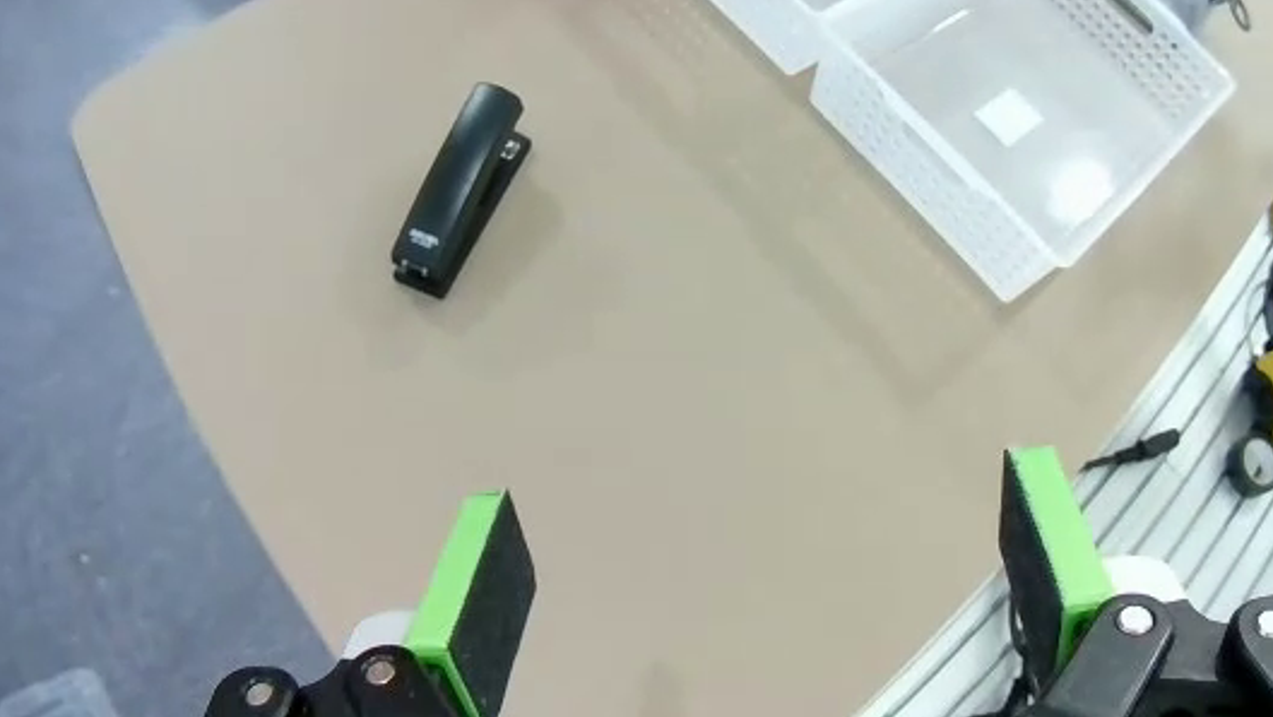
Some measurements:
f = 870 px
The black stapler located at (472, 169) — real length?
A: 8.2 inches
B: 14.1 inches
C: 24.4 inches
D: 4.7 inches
D
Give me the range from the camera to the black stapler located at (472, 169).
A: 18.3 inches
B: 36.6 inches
A
